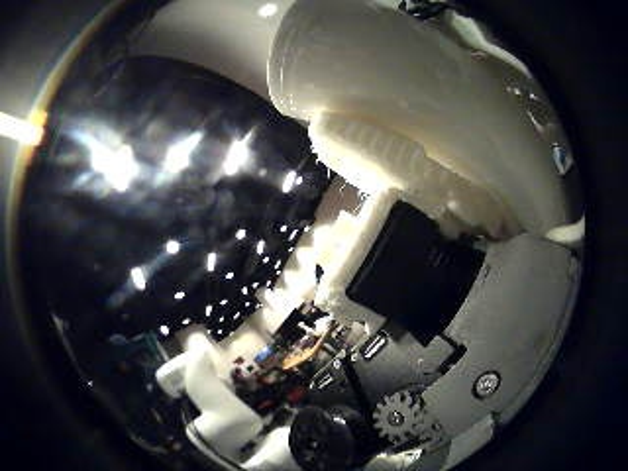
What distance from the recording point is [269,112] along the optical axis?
285.6 centimetres

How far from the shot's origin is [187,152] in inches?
81.91

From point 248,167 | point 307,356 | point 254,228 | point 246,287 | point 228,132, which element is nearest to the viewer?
point 307,356

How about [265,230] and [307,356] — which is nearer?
[307,356]

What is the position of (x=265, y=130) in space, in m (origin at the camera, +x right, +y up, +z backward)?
(-1.148, 2.524, -3.108)

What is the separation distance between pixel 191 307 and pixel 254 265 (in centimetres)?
298.0

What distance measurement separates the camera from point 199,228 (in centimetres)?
318.7

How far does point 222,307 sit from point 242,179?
218.41 inches

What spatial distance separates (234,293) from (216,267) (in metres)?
2.10

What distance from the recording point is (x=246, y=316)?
7.47 m

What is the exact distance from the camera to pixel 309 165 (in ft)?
16.70

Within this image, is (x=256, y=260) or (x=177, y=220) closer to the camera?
(x=177, y=220)

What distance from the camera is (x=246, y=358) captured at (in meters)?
5.13

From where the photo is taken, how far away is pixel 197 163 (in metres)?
2.38

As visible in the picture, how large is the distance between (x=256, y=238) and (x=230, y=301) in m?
3.43

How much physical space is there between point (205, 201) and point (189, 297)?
3.46m

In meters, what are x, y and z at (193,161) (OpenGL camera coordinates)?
(-2.406, 1.437, -2.290)

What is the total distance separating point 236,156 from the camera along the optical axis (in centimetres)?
243.6

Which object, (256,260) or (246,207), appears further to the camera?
(256,260)

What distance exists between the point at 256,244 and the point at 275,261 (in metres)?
2.05

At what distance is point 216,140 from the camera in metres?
2.41

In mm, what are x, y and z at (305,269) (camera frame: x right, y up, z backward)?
(-368, -1820, -7226)

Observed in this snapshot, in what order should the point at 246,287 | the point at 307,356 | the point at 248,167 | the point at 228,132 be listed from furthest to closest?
the point at 246,287
the point at 248,167
the point at 228,132
the point at 307,356
